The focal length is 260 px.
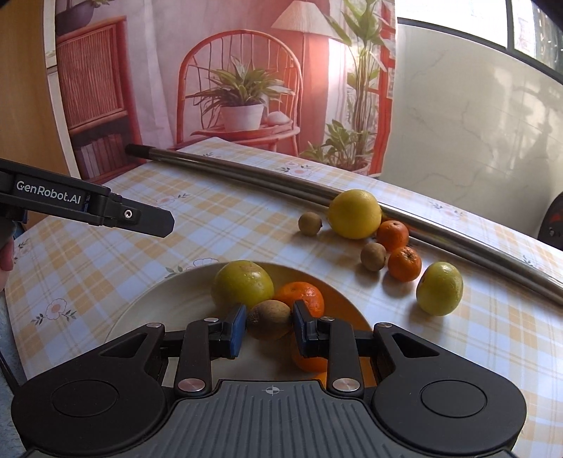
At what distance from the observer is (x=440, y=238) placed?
267mm

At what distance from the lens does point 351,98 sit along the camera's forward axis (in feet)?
2.87

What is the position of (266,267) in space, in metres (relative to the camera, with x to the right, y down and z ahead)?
(-0.003, 0.018, 0.225)

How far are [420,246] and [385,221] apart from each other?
2.14 inches

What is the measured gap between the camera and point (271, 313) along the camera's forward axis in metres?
0.13

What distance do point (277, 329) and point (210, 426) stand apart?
85 millimetres

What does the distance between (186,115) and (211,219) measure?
1.687 feet

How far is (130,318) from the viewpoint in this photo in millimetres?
182

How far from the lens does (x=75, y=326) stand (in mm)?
195

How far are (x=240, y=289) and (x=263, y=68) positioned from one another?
761mm

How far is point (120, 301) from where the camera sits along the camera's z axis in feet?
0.74

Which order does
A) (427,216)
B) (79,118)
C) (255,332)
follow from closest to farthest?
(255,332), (427,216), (79,118)

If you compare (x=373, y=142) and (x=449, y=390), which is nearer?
(x=449, y=390)

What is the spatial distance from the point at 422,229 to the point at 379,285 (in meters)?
0.10

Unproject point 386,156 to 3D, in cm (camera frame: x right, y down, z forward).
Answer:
(61.4, -47.2, 123.1)

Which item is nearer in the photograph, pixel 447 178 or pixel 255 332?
pixel 255 332

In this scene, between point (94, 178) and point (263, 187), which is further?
point (94, 178)

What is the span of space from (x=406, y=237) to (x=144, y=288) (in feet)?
0.93

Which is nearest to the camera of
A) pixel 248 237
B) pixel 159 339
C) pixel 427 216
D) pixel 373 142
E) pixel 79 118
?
pixel 159 339

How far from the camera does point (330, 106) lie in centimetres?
85.8

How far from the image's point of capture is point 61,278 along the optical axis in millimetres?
244

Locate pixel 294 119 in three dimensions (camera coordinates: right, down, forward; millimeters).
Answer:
(85, -439, 836)

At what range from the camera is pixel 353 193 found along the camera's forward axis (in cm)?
27.4
